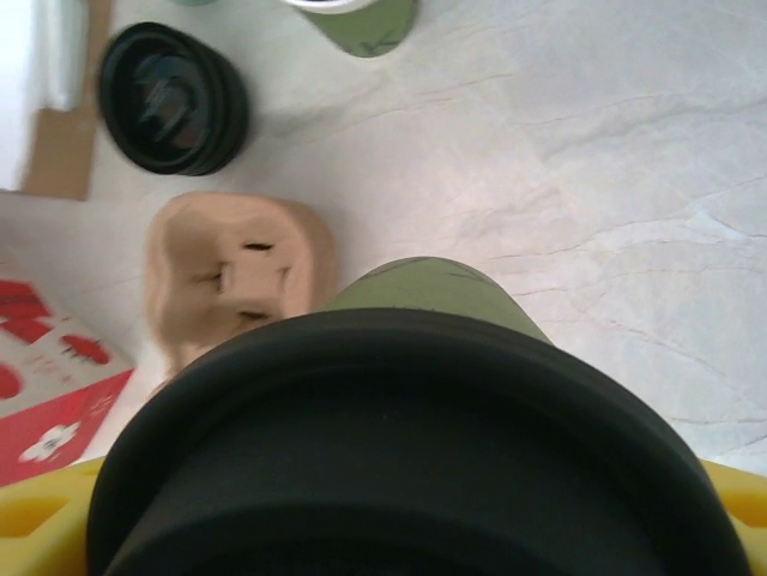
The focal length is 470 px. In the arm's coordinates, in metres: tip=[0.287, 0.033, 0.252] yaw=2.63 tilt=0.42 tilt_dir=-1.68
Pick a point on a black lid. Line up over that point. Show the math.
Black lid: at (408, 456)
Where the gripper would land: (442, 314)
Offset right in the picture ≈ 0.009 m, ignoring height (the point only appears left of the landing spot because of the viewpoint)
Offset up in the picture ≈ 0.020 m, ignoring height (the point only appears below the landing spot because of the viewpoint)
Picture right, in the arm's axes = (cos(yaw), sin(yaw)) = (cos(2.63), sin(2.63)) = (-0.872, 0.490)
Picture up, in the arm's axes = (-sin(yaw), cos(yaw)) = (-0.490, -0.872)
Move = offset right × picture right + offset up × picture up = 0.009 × (-0.872, 0.490) + 0.020 × (-0.490, -0.872) = (-0.018, -0.013) m
Goal = tip + move = (0.287, 0.033) + (-0.018, -0.013) = (0.269, 0.020) m
Length of the move = √((-0.018)² + (-0.013)²) = 0.022 m
Lined up to begin with (within 0.02 m)? 0.022 ≥ 0.02, so no
